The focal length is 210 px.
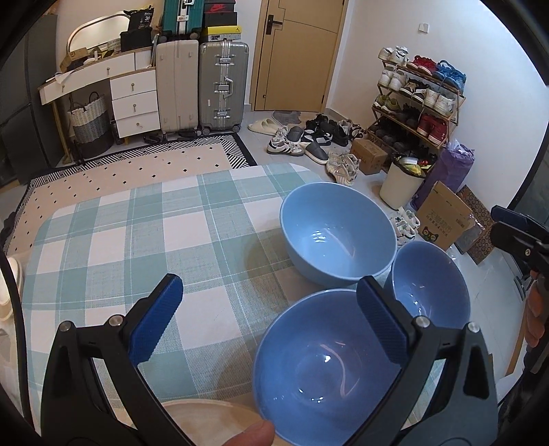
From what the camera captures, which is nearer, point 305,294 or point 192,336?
point 192,336

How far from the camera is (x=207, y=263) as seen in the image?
35.1cm

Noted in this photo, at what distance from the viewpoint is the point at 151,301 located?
7.6cm

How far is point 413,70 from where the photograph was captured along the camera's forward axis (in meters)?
1.150

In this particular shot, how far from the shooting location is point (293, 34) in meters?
1.853

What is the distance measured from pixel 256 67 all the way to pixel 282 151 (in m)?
1.286

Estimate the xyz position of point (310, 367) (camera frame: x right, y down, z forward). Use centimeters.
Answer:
(5.8, 21.4, 23.0)

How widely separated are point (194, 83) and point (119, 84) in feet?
2.222

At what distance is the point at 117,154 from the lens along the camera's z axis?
1511mm

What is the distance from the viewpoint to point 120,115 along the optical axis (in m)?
1.377

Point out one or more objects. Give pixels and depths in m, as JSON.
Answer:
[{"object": "checked tablecloth", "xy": [137, 240], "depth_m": 0.355}]

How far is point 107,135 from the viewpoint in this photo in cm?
150.8

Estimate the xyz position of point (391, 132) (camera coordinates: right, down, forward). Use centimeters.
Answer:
(121.5, -80.0, 173.4)

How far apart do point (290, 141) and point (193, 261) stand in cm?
171.9

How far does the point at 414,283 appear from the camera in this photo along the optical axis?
1.043 feet

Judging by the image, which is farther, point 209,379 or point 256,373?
point 209,379

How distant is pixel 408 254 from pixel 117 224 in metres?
0.578

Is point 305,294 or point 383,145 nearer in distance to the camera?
point 305,294
